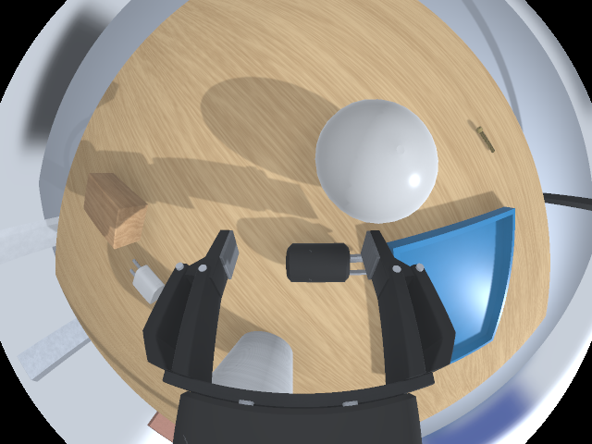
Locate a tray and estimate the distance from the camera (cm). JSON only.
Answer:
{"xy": [467, 272], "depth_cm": 14.3}

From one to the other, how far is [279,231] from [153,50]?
0.976 feet

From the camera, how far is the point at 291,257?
0.14 meters

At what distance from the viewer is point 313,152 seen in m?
0.15

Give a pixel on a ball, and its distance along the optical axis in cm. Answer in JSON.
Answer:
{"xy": [376, 161], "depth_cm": 7.6}

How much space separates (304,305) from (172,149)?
0.20 m

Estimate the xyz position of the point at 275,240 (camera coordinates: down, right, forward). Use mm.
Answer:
(15, -17, 162)

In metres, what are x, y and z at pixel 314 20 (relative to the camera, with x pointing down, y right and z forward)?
(-0.199, 0.018, 0.123)

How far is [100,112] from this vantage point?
0.17 metres

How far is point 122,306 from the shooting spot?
0.21 m

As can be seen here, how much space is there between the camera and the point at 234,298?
177mm

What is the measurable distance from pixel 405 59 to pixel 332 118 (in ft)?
0.43

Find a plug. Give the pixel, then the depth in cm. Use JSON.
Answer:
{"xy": [147, 282], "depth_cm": 16.8}

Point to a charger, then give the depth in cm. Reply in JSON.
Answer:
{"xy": [320, 263], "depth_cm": 13.2}

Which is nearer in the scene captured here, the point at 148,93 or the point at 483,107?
the point at 483,107

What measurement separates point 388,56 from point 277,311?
26.2 centimetres

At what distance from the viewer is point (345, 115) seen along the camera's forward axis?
0.09 metres

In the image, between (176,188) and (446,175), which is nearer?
(446,175)

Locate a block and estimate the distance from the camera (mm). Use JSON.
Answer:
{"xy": [115, 209], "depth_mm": 133}

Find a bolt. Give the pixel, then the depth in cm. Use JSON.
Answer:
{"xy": [485, 139], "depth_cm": 11.8}

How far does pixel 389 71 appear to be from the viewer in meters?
0.13

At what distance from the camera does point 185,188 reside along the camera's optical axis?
0.17m

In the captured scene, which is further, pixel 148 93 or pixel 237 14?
pixel 148 93
